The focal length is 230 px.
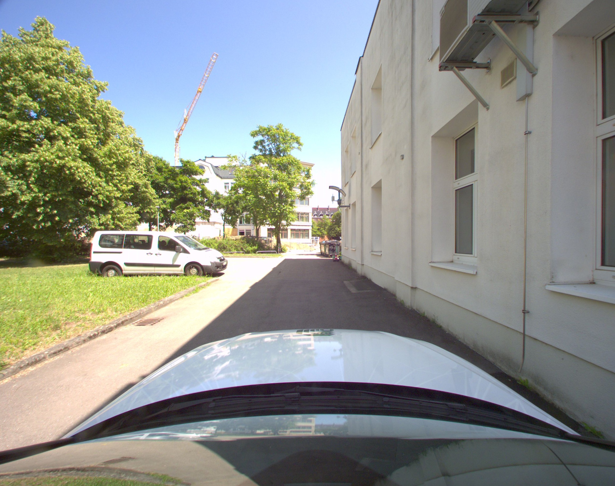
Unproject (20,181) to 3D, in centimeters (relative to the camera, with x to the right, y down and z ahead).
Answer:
(-1465, -298, 1156)

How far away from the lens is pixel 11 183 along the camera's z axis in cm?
1115

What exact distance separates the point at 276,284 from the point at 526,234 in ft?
21.6

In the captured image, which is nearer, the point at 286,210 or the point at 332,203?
the point at 332,203

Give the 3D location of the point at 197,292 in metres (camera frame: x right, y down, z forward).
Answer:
(-3.40, 1.48, 6.82)

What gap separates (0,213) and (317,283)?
1654 centimetres

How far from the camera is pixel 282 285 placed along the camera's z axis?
7597mm

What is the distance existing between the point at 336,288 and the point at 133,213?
1777cm

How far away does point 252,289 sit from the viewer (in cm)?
710

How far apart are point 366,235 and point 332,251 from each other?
10.2m

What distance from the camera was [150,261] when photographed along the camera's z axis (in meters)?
8.87

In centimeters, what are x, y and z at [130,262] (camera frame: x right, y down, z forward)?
(-690, 77, 877)

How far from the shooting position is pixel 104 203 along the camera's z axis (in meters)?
14.2

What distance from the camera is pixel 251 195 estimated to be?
24.7 m

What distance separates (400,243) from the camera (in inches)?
208

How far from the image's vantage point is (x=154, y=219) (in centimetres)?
2312

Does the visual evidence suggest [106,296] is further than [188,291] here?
No

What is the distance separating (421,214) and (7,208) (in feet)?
65.8

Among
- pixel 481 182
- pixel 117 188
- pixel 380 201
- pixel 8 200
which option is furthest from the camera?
pixel 117 188

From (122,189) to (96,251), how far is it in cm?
833

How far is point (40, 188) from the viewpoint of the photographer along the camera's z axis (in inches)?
459

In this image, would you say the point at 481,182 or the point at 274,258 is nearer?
the point at 481,182

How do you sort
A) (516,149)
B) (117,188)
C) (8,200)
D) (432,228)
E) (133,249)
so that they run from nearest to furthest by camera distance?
(516,149) → (432,228) → (133,249) → (8,200) → (117,188)
